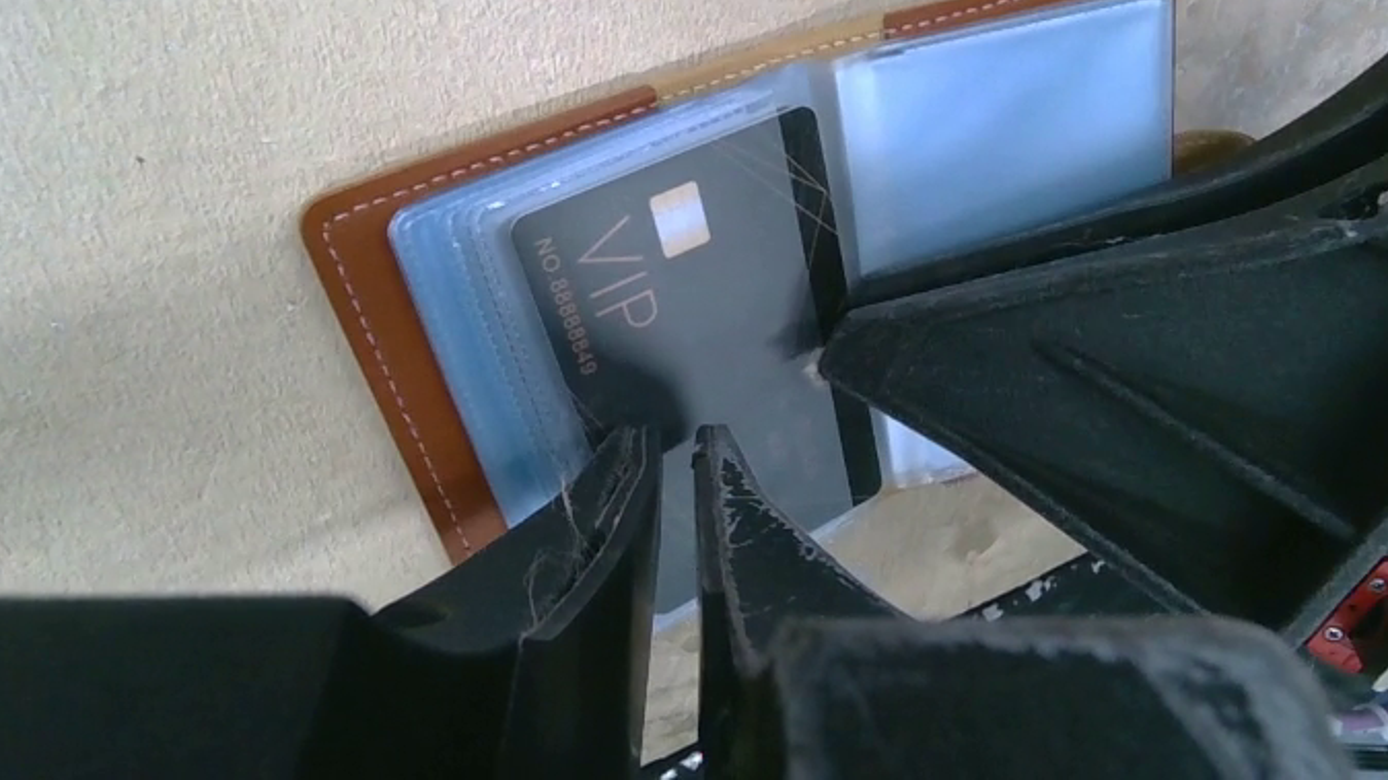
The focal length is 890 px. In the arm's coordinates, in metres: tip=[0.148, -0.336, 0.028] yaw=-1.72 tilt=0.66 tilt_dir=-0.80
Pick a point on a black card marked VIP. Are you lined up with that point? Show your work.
Black card marked VIP: pixel (701, 287)
Spot straight below the gripper: (636, 399)
Offset right in the picture ≈ 0.006 m
Offset up in the picture ≈ 0.025 m
Picture right, in the arm's axes = (cos(yaw), sin(yaw)) = (cos(-1.72), sin(-1.72)) = (-0.149, -0.989)
Picture up, in the arm's axes = (-sin(yaw), cos(yaw)) = (0.989, -0.149)
Move = offset right × picture right + offset up × picture up = 0.006 × (-0.149, -0.989) + 0.025 × (0.989, -0.149) = (0.024, -0.010) m
Goal = tip + move = (0.148, -0.336) + (0.024, -0.010) = (0.172, -0.346) m
Distance to move = √(0.024² + (-0.010)²) = 0.026 m
Lined up (within 0.02 m)? 0.026 ≥ 0.02, so no
